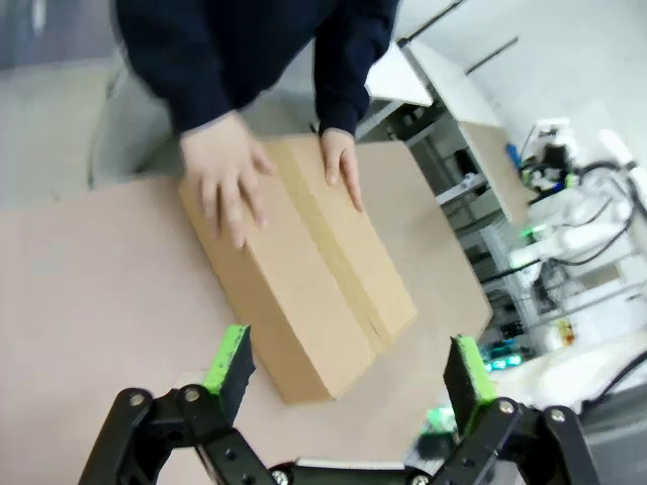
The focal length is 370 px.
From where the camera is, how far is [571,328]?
1706mm

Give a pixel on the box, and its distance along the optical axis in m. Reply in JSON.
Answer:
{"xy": [302, 273], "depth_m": 0.476}

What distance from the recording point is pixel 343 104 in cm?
59.4

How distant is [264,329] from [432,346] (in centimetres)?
44.9

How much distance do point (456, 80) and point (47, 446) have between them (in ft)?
8.214

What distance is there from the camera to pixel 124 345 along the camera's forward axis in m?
0.392

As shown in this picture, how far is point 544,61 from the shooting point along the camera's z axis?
2.401 m

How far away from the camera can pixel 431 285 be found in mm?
856

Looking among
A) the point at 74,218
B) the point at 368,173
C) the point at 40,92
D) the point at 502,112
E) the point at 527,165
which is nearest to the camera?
the point at 74,218

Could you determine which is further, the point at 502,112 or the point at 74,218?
the point at 502,112

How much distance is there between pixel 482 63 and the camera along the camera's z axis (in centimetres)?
253.3

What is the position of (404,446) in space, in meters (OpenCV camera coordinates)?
(0.150, 0.367, 0.601)

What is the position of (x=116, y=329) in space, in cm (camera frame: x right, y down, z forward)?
(-25.4, 10.0, 39.2)

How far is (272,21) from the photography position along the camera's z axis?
17.81 inches

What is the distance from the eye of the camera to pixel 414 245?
88.0cm

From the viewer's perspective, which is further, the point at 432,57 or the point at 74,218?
the point at 432,57

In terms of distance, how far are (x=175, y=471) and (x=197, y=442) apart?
38.6 cm

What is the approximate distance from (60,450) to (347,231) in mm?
501
